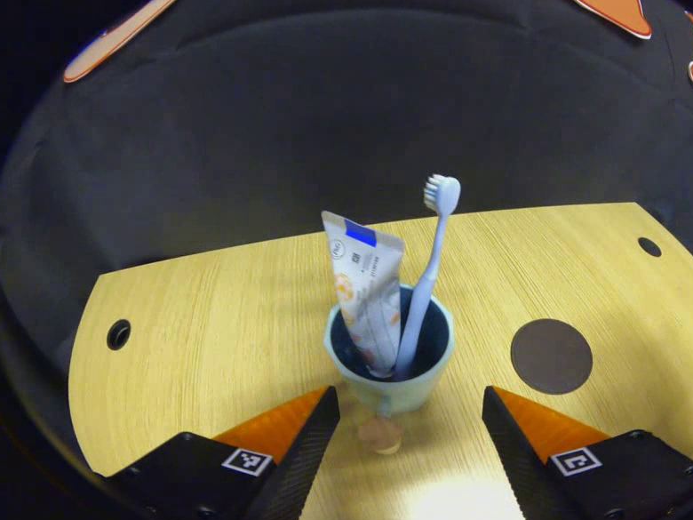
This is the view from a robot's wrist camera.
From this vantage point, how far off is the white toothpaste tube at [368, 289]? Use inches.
5.6 inches.
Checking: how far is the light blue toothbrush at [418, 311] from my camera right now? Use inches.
6.7 inches.
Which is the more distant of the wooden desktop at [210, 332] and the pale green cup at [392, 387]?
The wooden desktop.
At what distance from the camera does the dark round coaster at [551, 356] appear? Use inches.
8.6 inches.
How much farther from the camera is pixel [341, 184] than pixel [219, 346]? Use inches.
2.0 inches.
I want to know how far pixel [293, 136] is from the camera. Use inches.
11.2 inches.
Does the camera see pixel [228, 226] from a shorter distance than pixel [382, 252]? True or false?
False.
